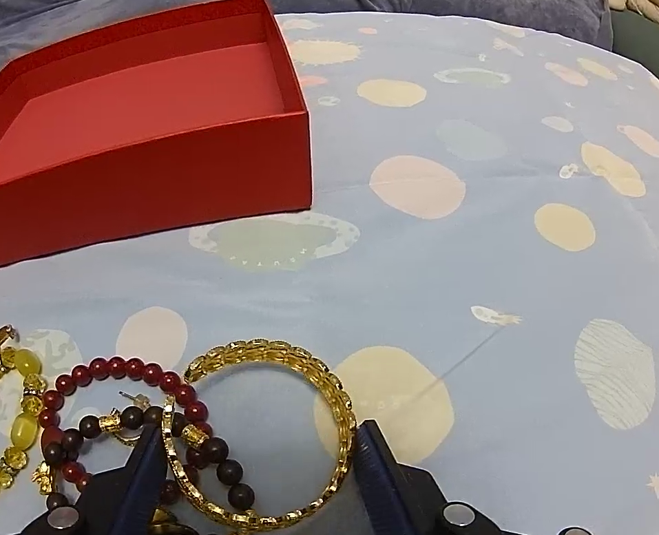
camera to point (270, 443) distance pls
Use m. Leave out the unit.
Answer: 0.126
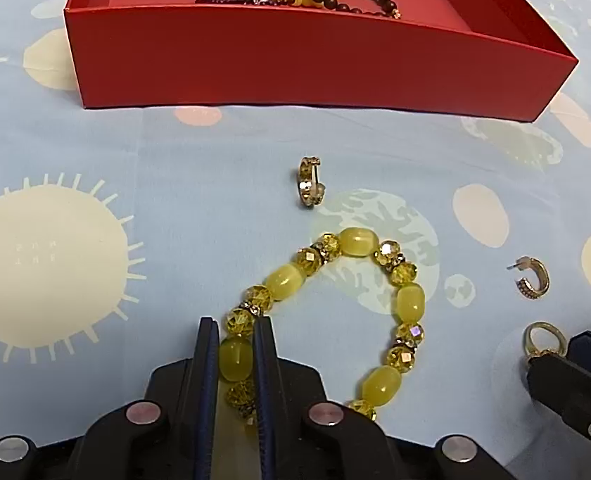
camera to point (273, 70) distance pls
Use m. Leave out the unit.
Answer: 0.162
